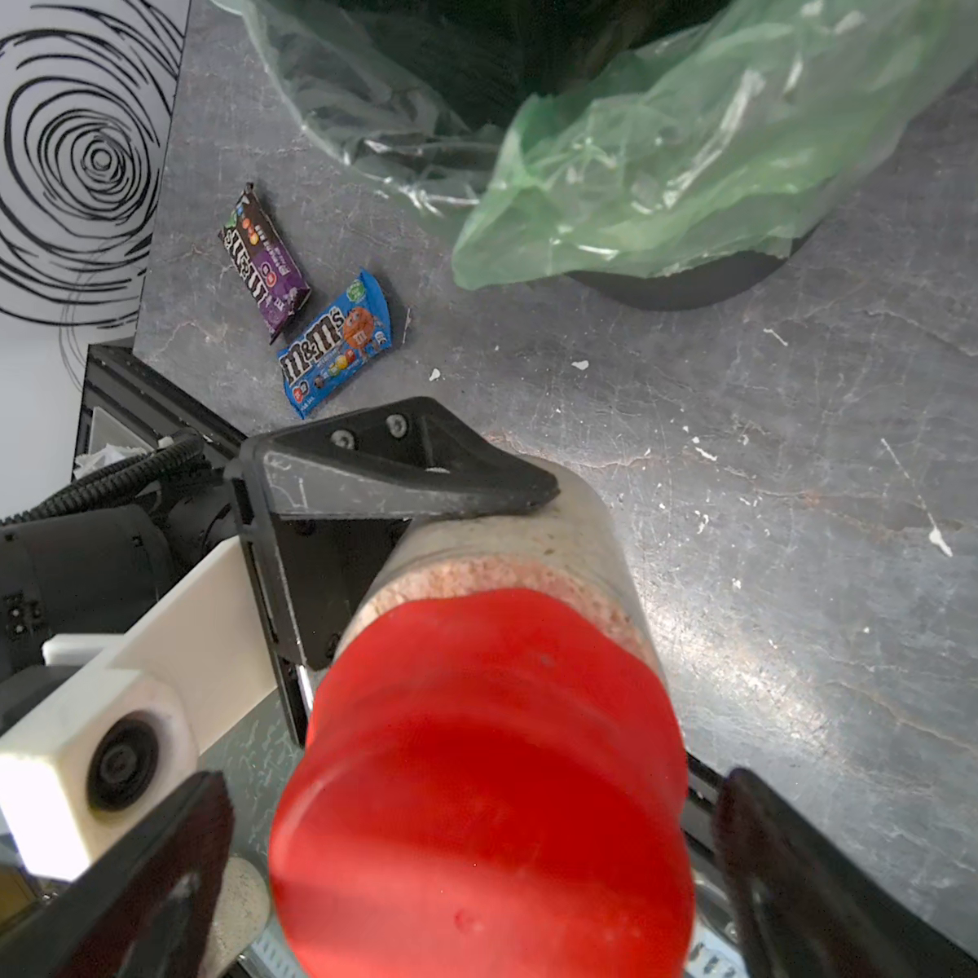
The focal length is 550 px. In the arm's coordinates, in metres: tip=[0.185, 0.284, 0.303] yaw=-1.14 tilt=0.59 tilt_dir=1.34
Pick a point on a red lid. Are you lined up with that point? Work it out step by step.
Red lid: at (481, 843)
Where the gripper would land: (476, 799)
Offset right in the image ≈ 0.010 m
Offset up in the image ≈ 0.011 m (measured in the arm's xy plane; from this camera angle, the point appears below the landing spot)
Image right, in the arm's axes = (cos(yaw), sin(yaw)) = (cos(-1.14), sin(-1.14)) = (0.418, -0.909)
Image up, in the arm's axes = (-sin(yaw), cos(yaw)) = (0.909, 0.418)
Move = offset right * image right + offset up * image up = 0.010 * (0.418, -0.909) + 0.011 * (0.909, 0.418) = (0.014, -0.004) m
Target = tip + move = (0.185, 0.284) + (0.014, -0.004) = (0.199, 0.280) m
Distance to move = sqrt(0.014^2 + (-0.004)^2) = 0.015 m
Lined up (within 0.02 m)? 0.015 < 0.02, so yes
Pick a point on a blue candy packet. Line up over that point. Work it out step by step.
Blue candy packet: at (345, 337)
Where the gripper would land: (476, 799)
Offset right in the image ≈ -0.265 m
Offset up in the image ≈ 0.121 m
Image right, in the arm's axes = (cos(yaw), sin(yaw)) = (cos(-1.14), sin(-1.14)) = (0.418, -0.909)
Image up, in the arm's axes = (-sin(yaw), cos(yaw)) = (0.909, 0.418)
Move = offset right * image right + offset up * image up = -0.265 * (0.418, -0.909) + 0.121 * (0.909, 0.418) = (-0.001, 0.291) m
Target = tip + move = (0.185, 0.284) + (-0.001, 0.291) = (0.184, 0.575) m
Distance to move = sqrt((-0.001)^2 + 0.291^2) = 0.291 m
Lined up before the move (within 0.02 m)? 0.291 >= 0.02, so no
